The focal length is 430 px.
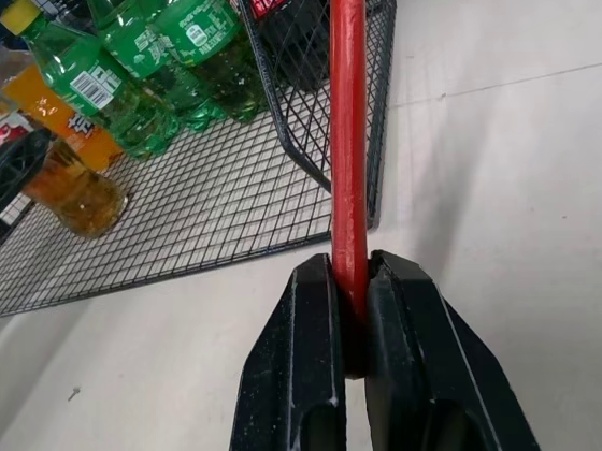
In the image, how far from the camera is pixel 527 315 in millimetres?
141

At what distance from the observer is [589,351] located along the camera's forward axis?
0.124 m

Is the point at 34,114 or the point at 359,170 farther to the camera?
the point at 34,114

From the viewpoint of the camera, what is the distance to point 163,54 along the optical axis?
1.079 ft

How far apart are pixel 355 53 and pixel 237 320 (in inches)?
6.14

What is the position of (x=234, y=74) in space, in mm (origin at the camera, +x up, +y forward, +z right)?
(111, 309, -48)

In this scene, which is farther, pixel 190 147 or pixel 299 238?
pixel 190 147

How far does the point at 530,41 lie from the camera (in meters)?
0.232

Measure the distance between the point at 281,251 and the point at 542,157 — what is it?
0.427 feet

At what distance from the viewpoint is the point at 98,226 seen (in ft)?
1.162

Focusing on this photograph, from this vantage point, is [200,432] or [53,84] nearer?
[200,432]

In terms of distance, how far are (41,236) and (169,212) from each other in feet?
0.667

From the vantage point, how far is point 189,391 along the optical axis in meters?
0.197

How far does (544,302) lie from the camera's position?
14.1 cm

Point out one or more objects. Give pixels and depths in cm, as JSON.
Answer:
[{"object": "red bottle opener", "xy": [347, 119], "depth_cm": 8.4}]

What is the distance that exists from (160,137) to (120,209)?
3.13 inches

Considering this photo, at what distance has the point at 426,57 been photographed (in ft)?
0.896

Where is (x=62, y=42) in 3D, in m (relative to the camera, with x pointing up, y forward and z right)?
(0.147, 0.337, -0.190)
